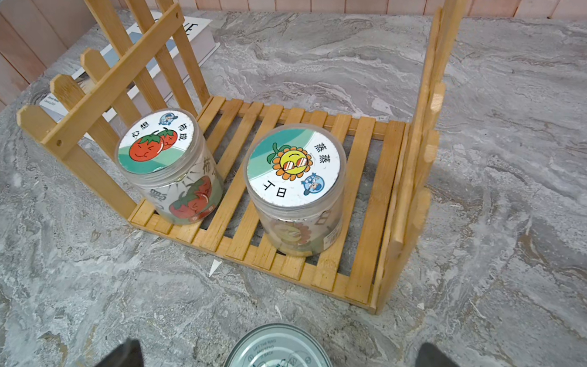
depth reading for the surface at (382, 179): 13 inches
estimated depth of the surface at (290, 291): 11 inches
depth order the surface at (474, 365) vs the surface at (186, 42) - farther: the surface at (186, 42)
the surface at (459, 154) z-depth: 14 inches
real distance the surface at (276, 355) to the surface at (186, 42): 13 inches
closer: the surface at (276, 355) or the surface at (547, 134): the surface at (276, 355)
